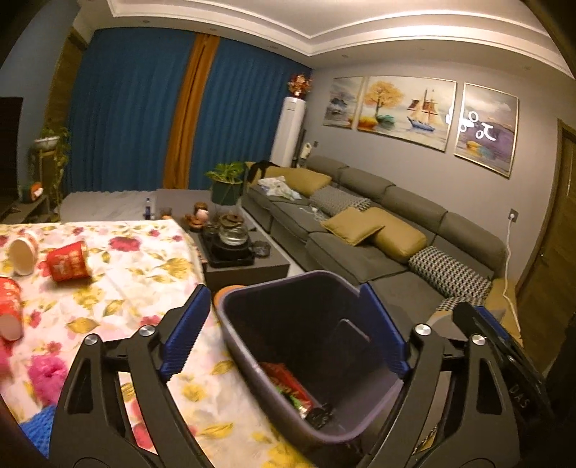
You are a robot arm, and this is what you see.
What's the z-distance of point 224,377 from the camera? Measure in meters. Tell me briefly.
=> It's about 0.20 meters away.
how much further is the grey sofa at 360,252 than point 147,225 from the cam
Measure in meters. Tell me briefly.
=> The grey sofa at 360,252 is 1.02 meters farther back.
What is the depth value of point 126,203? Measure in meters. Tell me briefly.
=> Around 2.17 meters.
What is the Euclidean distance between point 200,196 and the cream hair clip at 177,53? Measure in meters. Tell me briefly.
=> I don't see the cream hair clip anywhere in the frame.
